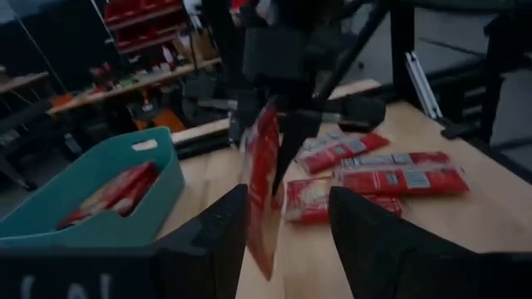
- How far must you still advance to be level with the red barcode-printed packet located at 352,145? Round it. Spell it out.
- Thirty-eight centimetres
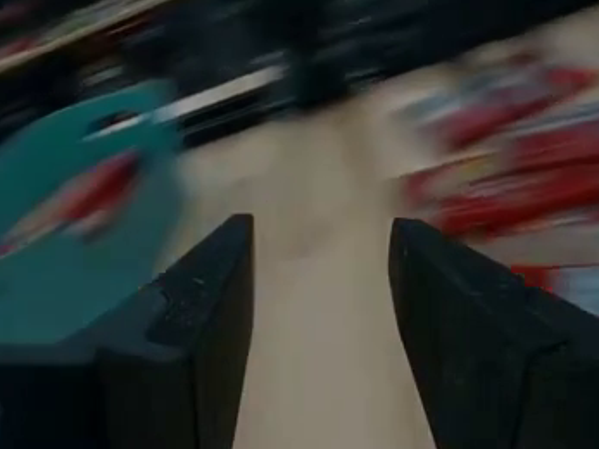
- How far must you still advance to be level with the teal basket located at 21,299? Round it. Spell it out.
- Twenty-four centimetres
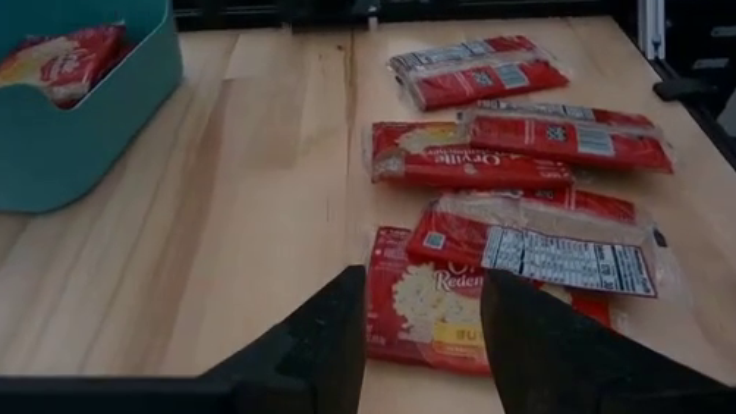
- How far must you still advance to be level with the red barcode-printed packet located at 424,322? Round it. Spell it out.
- Sixteen centimetres
